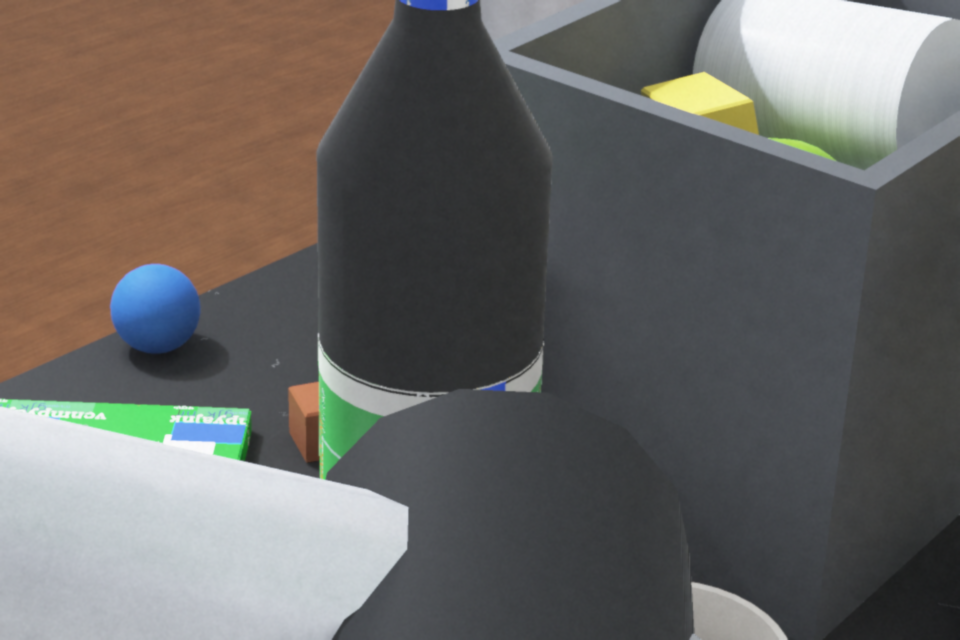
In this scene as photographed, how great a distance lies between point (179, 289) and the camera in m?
1.070

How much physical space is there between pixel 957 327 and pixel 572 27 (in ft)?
0.707

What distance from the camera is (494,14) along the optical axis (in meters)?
2.902

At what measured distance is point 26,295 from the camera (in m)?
3.070

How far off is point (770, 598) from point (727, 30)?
278 mm

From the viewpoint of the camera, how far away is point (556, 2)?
9.455ft

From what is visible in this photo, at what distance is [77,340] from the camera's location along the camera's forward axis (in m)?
2.961

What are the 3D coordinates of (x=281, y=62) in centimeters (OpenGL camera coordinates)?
(-37.2, 48.3, -387.2)

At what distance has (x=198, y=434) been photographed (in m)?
1.001

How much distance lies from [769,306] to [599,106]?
0.109 m

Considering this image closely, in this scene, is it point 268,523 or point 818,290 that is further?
point 818,290

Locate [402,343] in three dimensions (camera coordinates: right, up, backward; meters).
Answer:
(-0.029, -0.009, -0.761)

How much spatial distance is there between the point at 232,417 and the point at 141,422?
44 mm

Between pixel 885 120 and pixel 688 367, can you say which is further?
pixel 885 120

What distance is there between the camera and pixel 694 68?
1003mm

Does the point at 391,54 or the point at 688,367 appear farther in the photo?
the point at 688,367

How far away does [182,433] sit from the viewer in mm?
1001
